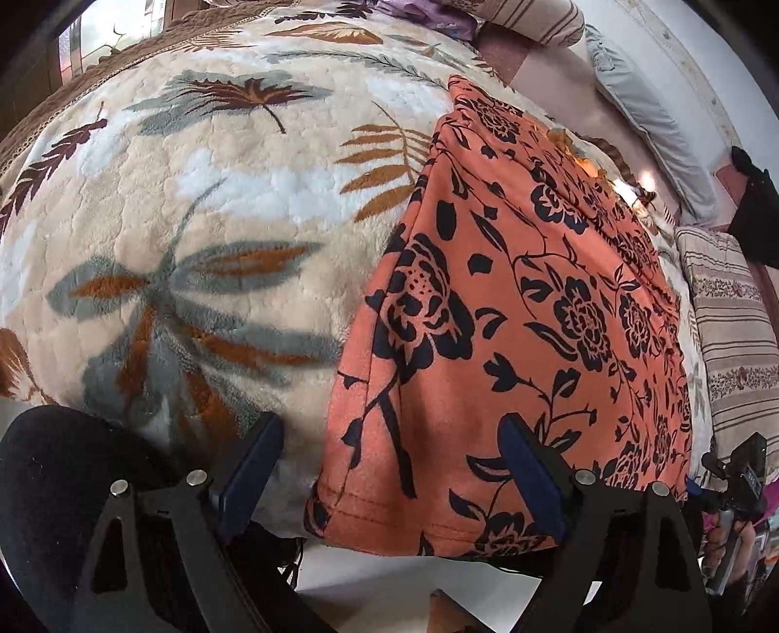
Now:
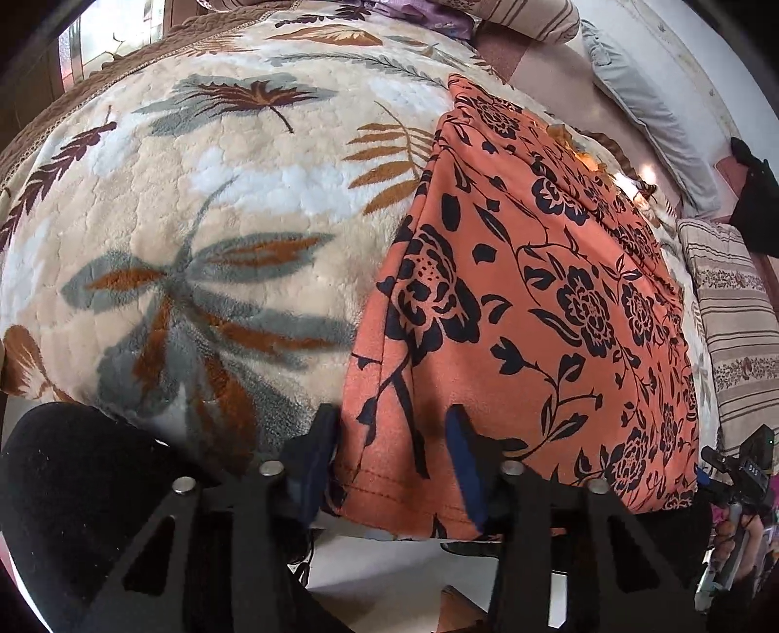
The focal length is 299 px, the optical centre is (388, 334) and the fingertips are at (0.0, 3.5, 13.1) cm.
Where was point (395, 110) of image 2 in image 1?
[392, 111]
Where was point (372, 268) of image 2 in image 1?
[361, 278]
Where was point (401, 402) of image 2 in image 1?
[387, 423]
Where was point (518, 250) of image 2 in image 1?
[515, 260]
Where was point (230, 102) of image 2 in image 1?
[222, 99]
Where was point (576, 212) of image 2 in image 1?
[576, 220]
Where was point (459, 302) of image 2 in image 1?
[452, 317]
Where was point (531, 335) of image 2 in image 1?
[526, 350]
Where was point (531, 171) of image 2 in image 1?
[531, 177]
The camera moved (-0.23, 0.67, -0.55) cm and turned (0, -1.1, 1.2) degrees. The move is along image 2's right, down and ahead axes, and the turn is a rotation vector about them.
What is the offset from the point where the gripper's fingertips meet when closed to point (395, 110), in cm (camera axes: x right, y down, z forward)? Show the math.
Match in image 1: (392, 111)
Lens distortion: too large to triangulate
Depth by eye ≈ 21.1 cm
Right of the camera ≈ 0.6 cm
Down from the camera ≈ -19.9 cm
From the fingertips = (right, down, depth) - fingertips = (0.6, -19.9, 21.1) - (0.0, 3.5, 13.1) = (0.6, -23.4, 8.0) cm
Between the fingers? no
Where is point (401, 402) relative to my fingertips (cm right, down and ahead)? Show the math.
Match in image 1: (387, 423)
Lens distortion: too large to triangulate
Depth by eye ≈ 10.6 cm
Right of the camera = (x - centre x) · depth / focal length = (401 - 388) · 10.6 / 299 = 0.5 cm
Down from the camera = (y - centre y) · depth / focal length = (402 - 334) · 10.6 / 299 = 2.4 cm
From the fingertips = (right, down, depth) - fingertips = (0.5, 2.4, 10.6) - (0.0, 3.5, 13.1) = (0.5, -1.1, -2.5) cm
Between the fingers? maybe
